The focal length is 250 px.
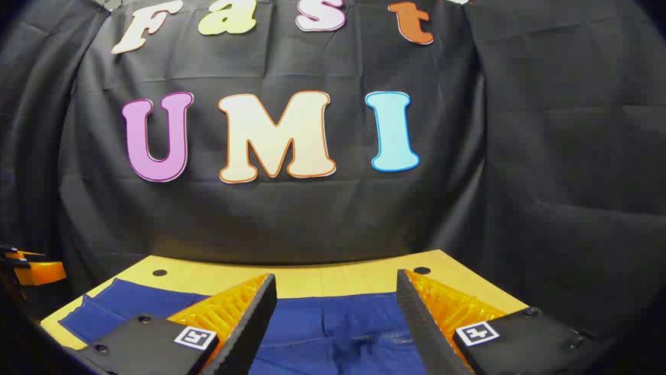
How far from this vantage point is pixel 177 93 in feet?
1.960

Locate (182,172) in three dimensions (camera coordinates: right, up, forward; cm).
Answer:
(-45.9, 4.1, 64.3)

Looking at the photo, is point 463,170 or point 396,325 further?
point 463,170

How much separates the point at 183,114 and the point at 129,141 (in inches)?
9.44

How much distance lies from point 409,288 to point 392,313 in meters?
0.427

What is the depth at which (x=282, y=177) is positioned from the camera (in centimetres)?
70.3

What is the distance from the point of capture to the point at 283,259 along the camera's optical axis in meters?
0.749

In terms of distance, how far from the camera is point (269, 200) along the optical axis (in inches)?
27.80

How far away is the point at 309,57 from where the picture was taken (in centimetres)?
66.7

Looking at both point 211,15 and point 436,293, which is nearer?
point 436,293

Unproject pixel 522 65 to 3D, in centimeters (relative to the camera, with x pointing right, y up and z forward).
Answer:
(71.4, 49.4, 59.5)

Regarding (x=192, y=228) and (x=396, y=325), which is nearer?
(x=396, y=325)

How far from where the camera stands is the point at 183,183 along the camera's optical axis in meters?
0.647

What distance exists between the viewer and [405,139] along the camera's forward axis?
0.754 meters

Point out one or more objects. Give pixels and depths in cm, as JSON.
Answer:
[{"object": "jeans", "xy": [329, 352], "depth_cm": 34.6}, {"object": "desk", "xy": [336, 280], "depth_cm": 64.3}]

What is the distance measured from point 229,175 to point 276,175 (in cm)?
14.1

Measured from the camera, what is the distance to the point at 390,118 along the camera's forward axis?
2.401 feet

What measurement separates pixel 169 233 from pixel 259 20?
0.858m
